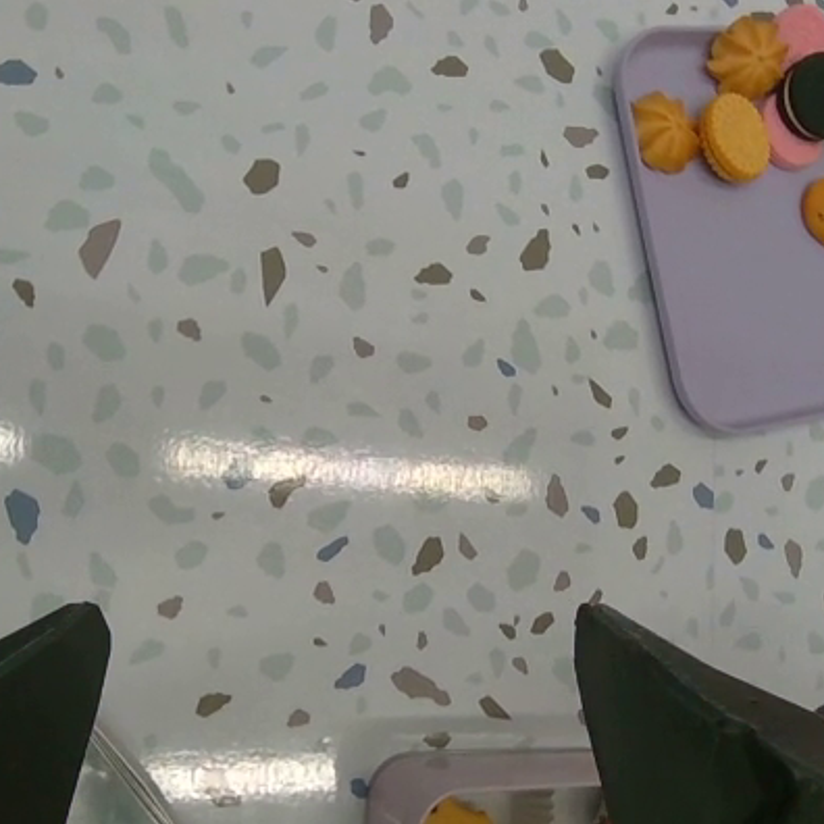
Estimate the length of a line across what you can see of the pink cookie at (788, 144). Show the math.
True size ≈ 3.6 cm
Opposite edges: (765, 121), (809, 165)
Size in pixels = √((809 − 765)² + (165 − 121)²) = 62 px
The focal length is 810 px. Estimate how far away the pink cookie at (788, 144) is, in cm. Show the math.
Depth = focal length × true size ÷ size in pixels = 810 × 3.6 ÷ 62 = 47.0 cm
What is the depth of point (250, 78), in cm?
36.8
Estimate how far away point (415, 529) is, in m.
0.378
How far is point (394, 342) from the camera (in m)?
0.381
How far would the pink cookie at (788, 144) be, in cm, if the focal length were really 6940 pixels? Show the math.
Depth = focal length × true size ÷ size in pixels = 6940 × 3.6 ÷ 62 = 403.0 cm
